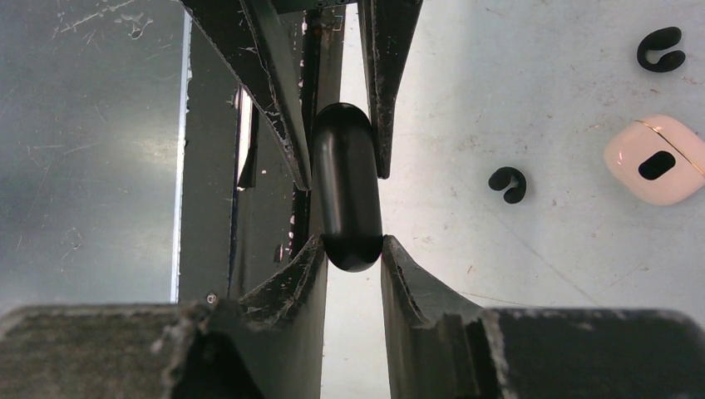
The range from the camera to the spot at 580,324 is 33 mm.
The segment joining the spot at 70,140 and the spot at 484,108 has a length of 428 mm.
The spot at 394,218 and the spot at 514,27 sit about 164 mm from each other.
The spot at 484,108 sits 263 mm from the camera.
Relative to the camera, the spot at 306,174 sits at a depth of 151 mm.
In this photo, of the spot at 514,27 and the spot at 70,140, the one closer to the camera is the spot at 514,27.
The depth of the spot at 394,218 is 285 mm.
